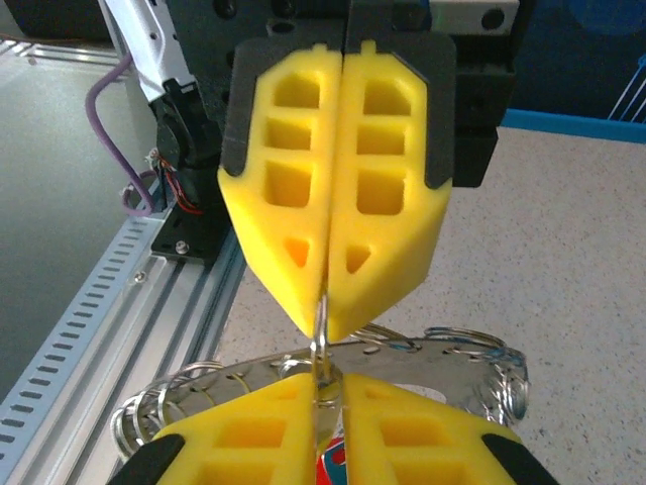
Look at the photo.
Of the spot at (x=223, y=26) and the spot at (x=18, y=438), the spot at (x=18, y=438) is lower.
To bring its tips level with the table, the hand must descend 236 mm.
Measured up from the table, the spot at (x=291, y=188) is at 270 mm.
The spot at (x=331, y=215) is 271 mm above the table.
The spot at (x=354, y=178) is 275 mm above the table.
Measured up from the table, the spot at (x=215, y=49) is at 279 mm.
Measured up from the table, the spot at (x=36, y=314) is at 0 mm.
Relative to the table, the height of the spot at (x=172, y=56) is 178 mm.
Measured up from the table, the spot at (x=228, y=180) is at 272 mm.
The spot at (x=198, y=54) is 277 mm above the table.
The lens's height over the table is 329 mm.
